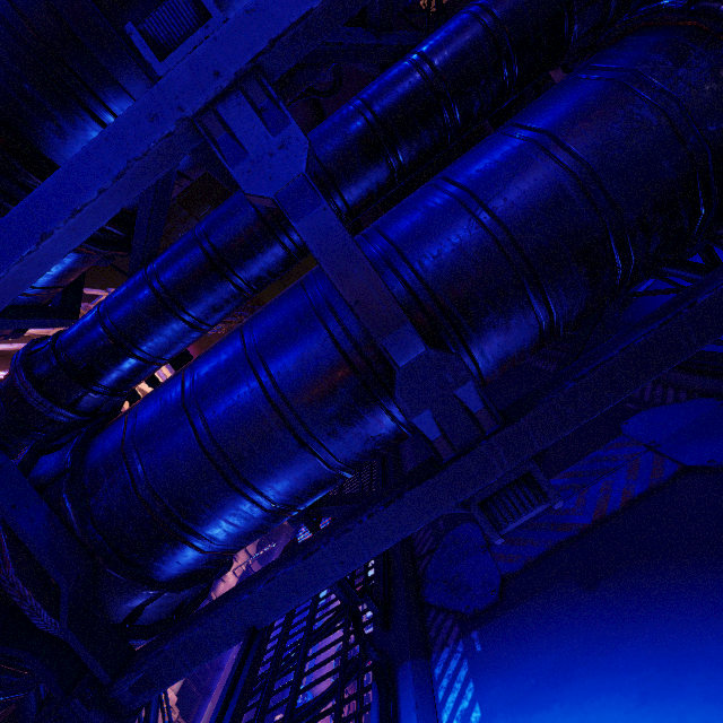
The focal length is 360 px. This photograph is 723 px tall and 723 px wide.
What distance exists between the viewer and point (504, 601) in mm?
2795

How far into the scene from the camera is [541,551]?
2.94 meters

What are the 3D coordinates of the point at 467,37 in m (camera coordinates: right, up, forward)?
(0.71, 2.16, 2.42)

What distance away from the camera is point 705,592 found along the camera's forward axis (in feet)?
6.72

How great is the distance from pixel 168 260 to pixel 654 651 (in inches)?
154

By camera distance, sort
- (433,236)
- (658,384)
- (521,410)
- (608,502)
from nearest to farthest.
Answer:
(521,410) → (433,236) → (608,502) → (658,384)

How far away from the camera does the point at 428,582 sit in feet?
11.3

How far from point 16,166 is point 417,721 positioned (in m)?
4.10

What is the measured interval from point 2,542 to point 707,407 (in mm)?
5217

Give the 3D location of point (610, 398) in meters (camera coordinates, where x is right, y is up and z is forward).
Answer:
(1.14, -0.17, 1.65)

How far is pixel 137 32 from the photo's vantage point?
157 centimetres

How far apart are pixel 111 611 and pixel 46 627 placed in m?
0.30

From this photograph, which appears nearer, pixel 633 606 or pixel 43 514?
pixel 43 514

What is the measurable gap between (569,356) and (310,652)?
28655 millimetres

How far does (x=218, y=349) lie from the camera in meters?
2.30

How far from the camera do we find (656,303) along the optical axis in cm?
1080

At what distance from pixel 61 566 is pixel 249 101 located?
8.30 ft

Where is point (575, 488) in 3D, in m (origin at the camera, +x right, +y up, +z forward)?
(1.96, -1.16, 3.31)

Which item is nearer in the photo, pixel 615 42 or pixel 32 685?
pixel 615 42

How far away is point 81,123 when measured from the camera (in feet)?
6.95

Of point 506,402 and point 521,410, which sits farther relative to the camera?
point 506,402

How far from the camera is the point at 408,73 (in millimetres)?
2479

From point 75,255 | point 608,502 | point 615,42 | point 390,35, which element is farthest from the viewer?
point 608,502
